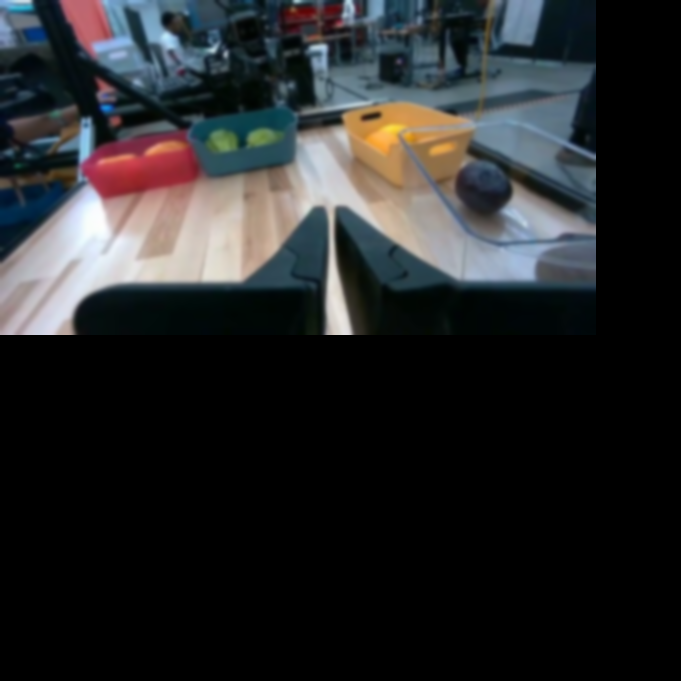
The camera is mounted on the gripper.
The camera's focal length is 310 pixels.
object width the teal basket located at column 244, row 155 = 7 in.
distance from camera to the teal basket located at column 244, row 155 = 22 in.
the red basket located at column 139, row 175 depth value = 21 in.
